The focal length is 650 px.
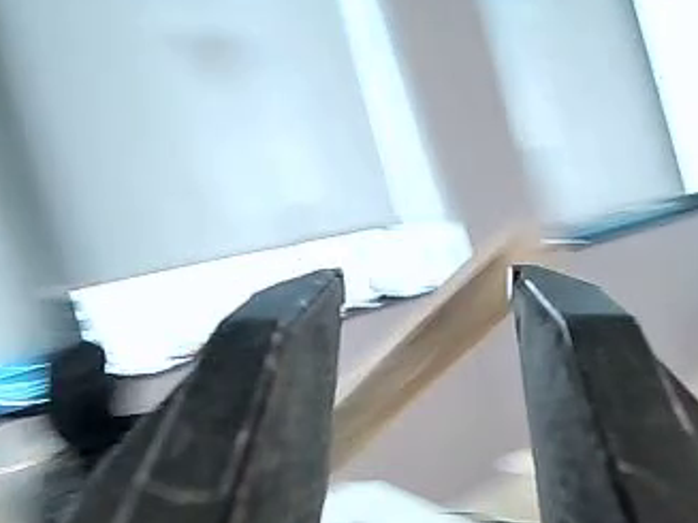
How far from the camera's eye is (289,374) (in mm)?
71

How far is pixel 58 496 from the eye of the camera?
0.30m

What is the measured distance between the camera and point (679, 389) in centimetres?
6.2

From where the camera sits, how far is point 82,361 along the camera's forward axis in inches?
12.87

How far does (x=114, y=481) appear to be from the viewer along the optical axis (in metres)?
0.06

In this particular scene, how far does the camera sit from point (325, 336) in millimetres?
84
